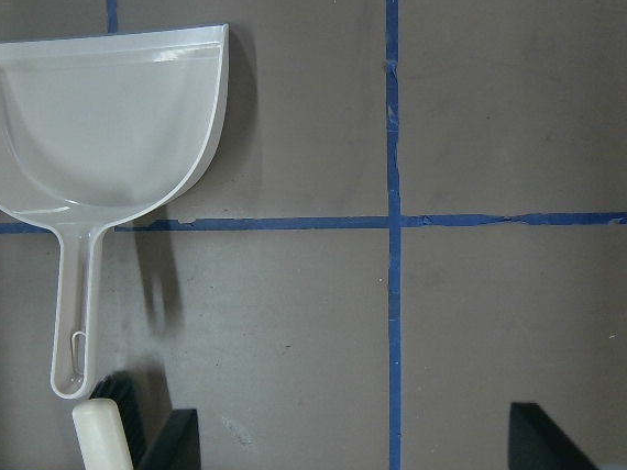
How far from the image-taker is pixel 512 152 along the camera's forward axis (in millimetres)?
421

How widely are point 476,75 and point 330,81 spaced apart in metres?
0.12

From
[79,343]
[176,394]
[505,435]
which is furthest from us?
[176,394]

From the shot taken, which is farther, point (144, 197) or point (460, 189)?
point (144, 197)

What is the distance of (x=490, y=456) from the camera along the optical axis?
0.44 m

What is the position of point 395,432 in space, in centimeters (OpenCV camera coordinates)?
(7.2, 17.4, 45.1)

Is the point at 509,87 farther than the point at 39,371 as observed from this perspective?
No

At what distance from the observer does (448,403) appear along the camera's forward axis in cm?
44.4

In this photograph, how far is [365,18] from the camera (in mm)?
425

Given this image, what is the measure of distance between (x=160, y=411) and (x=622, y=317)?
0.41 metres

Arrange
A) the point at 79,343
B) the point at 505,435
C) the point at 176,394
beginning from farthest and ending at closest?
the point at 176,394
the point at 505,435
the point at 79,343

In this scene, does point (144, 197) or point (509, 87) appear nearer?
point (509, 87)

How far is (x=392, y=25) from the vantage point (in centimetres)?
42.3

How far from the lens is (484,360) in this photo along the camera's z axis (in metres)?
0.44

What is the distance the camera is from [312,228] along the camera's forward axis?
1.457 ft

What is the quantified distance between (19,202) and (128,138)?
10.4cm

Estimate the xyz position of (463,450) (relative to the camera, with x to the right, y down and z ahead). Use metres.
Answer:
(0.131, 0.188, 0.445)

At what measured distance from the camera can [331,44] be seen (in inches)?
16.90

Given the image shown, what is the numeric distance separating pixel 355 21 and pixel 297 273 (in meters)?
0.22

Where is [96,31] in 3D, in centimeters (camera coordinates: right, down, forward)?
(-19.1, -18.0, 44.9)

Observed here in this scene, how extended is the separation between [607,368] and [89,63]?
1.697ft

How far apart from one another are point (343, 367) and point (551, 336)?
17.8 centimetres

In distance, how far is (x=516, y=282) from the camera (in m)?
0.43
